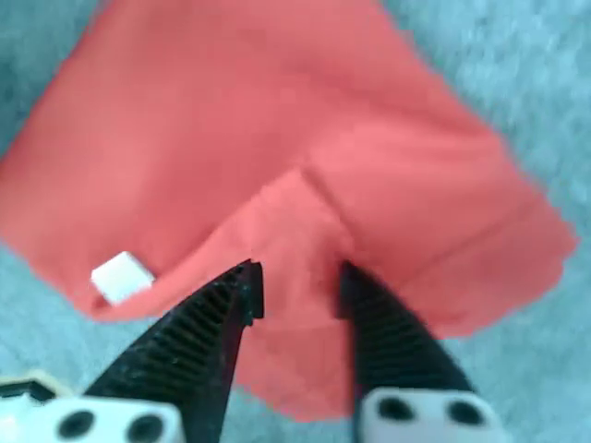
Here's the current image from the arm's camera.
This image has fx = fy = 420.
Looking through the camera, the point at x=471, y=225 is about 0.17 meters away.
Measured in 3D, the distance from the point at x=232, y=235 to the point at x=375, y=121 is 0.07 meters.
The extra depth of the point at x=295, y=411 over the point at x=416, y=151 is 0.07 meters.
